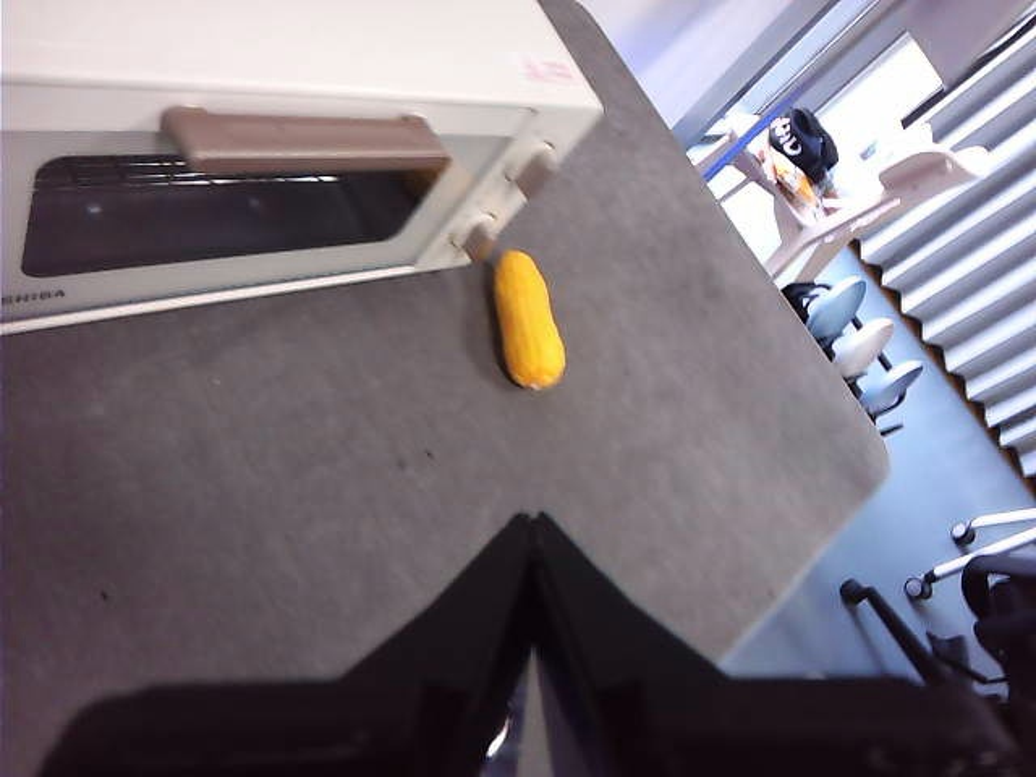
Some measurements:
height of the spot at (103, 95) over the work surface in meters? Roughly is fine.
0.20
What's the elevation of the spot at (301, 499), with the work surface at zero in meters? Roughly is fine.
0.00
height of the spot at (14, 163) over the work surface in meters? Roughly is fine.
0.15
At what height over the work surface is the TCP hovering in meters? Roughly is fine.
0.32
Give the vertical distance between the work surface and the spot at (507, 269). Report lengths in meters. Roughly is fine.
0.03
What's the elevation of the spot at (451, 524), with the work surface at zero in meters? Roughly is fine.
0.00
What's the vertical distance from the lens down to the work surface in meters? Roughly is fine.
0.42
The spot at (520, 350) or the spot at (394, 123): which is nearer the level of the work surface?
spot at (520, 350)
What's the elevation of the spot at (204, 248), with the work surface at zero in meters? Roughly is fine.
0.08
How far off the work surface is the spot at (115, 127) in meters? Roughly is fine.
0.18
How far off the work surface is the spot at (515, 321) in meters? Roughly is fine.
0.03
